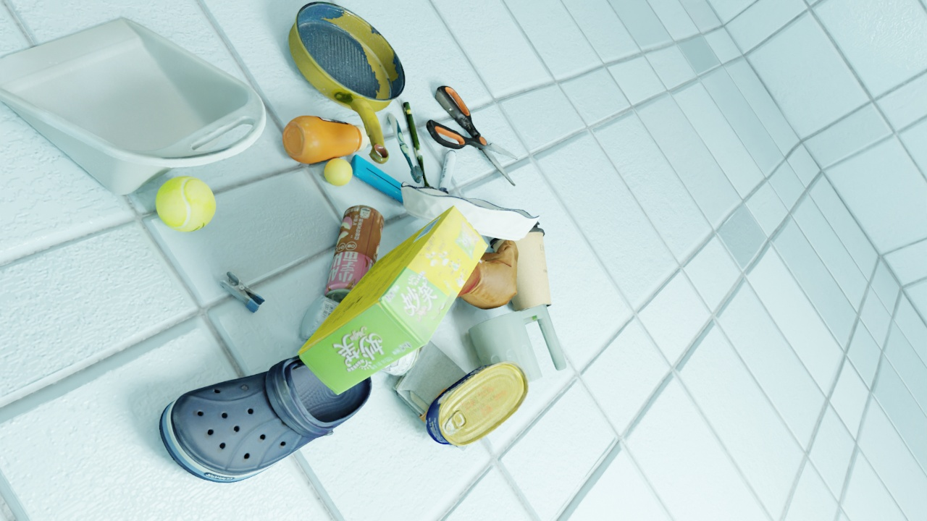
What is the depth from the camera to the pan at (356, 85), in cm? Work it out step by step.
Edges: (288, 35), (388, 155)
Real size across the line of sight ≈ 23.6 cm
Size in pixels = √((388 − 288)² + (155 − 35)²) = 156 px
Focal length ≈ 660 px
Depth = focal length × real size / size in pixels = 660 × 23.6 / 156 = 99.8 cm
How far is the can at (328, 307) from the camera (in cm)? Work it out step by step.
Edges: (304, 313), (416, 358)
Real size across the line of sight ≈ 15.4 cm
Size in pixels = √((416 − 304)² + (358 − 313)²) = 121 px
Depth = focal length × real size / size in pixels = 660 × 15.4 / 121 = 84.0 cm
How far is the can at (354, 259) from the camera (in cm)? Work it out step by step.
Edges: (363, 205), (339, 301)
Real size across the line of sight ≈ 13.5 cm
Size in pixels = √((363 − 339)² + (301 − 205)²) = 99 px
Depth = focal length × real size / size in pixels = 660 × 13.5 / 99 = 90.0 cm
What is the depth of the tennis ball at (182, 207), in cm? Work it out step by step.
Edges: (155, 204), (216, 204)
Real size across the line of sight ≈ 7.1 cm
Size in pixels = 216 − 155 = 61 px
Depth = focal length × real size / size in pixels = 660 × 7.1 / 61 = 76.8 cm
